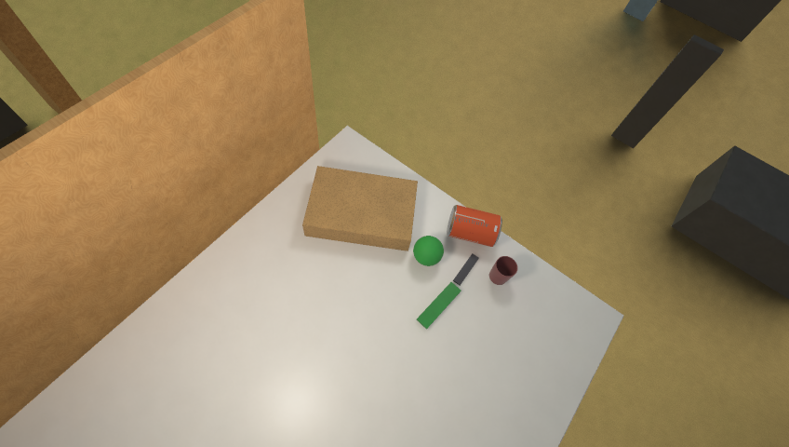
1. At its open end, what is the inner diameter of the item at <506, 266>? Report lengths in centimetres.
4.5 centimeters.
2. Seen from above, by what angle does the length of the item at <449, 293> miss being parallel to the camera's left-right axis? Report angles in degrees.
47°.
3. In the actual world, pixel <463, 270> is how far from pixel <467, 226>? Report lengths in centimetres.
9.9 centimeters.
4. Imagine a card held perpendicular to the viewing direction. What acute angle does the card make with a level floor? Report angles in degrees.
29°.
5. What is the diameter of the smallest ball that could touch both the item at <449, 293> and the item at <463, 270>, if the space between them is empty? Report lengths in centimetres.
0.7 centimeters.
